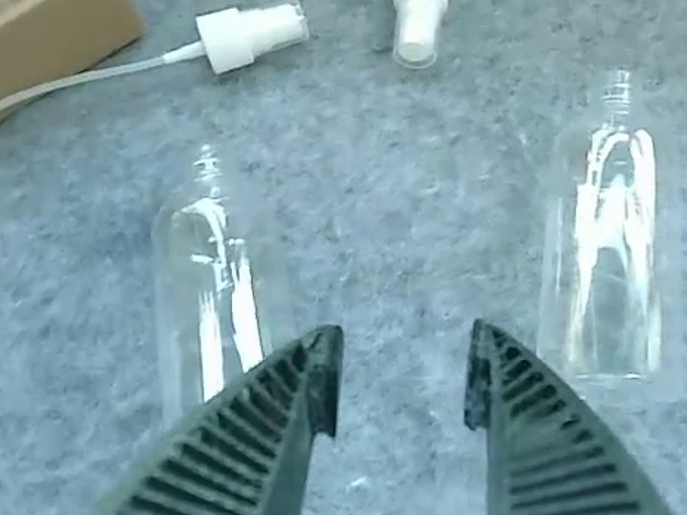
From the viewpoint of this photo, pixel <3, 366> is 24.2 centimeters away.
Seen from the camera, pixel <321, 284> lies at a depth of 23.7 centimeters.
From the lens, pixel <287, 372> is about 10.3 centimeters away.
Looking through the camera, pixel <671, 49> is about 25.1 centimeters away.
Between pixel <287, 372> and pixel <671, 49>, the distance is 22.5 centimeters.
